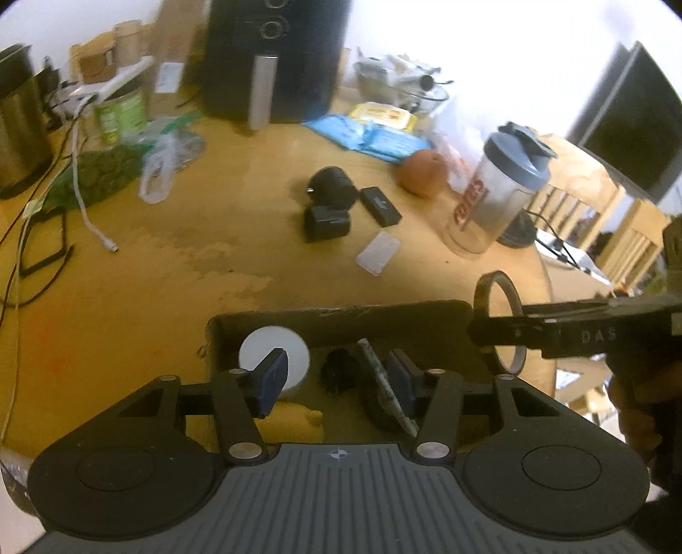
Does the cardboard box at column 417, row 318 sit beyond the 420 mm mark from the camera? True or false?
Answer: false
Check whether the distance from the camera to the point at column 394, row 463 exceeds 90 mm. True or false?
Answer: false
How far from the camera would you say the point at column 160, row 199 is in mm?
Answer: 369
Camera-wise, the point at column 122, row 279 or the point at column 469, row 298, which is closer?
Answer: point at column 122, row 279
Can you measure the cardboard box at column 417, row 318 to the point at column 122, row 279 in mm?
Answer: 319
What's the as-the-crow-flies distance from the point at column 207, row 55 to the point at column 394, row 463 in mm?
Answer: 614
